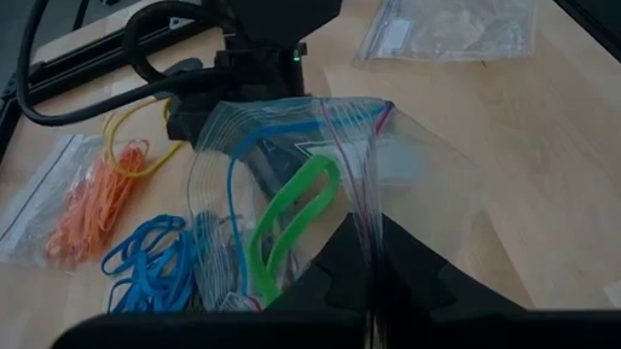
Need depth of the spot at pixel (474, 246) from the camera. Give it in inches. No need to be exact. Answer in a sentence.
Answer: The range from the camera to the spot at pixel (474, 246) is 11 in.
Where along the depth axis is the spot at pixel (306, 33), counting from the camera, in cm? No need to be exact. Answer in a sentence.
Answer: Seen from the camera, the spot at pixel (306, 33) lies at a depth of 21 cm.
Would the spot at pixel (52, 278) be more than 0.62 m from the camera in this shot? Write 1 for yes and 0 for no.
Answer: 0
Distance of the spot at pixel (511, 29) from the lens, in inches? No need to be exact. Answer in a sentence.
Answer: In this image, the depth of the spot at pixel (511, 29) is roughly 15 in.
